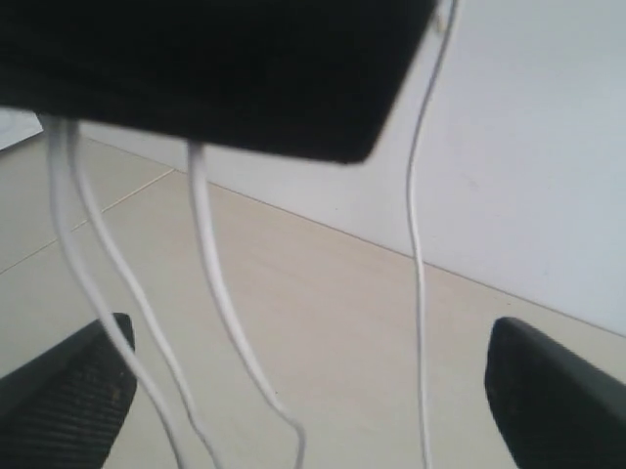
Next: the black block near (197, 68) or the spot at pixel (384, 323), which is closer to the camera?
the black block near (197, 68)
